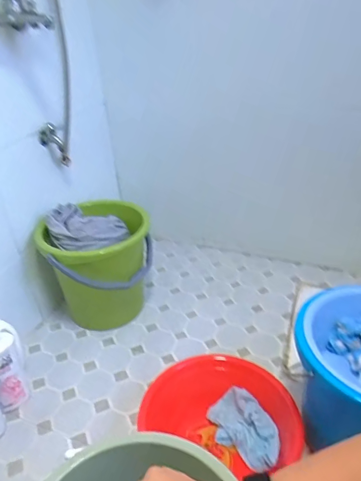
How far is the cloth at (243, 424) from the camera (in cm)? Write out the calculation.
Opposite edges: (215, 402), (276, 465)
True size ≈ 19.7 cm
Size in the image = √((276 − 215)² + (465 − 402)²) = 88 px
Focal length ≈ 370 px
Depth = focal length × true size ÷ size in the image = 370 × 19.7 ÷ 88 = 82.8 cm
